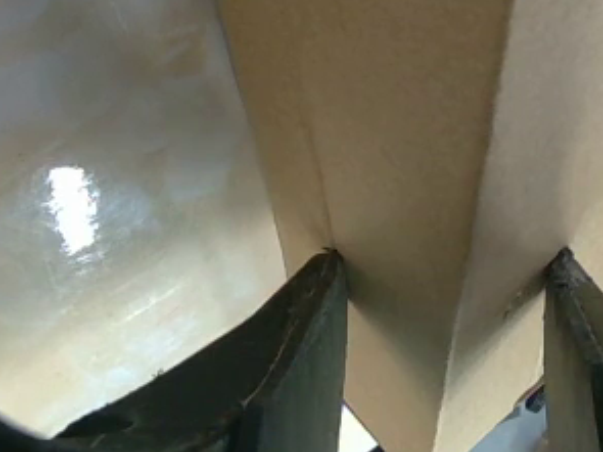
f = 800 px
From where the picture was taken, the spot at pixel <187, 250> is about 0.151 m away.
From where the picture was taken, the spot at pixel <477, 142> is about 0.077 m away.
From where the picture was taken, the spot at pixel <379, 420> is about 0.186 m away.
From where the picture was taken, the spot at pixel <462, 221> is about 0.090 m away.
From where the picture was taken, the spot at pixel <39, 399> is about 0.156 m away.
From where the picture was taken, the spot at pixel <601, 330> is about 0.100 m away.
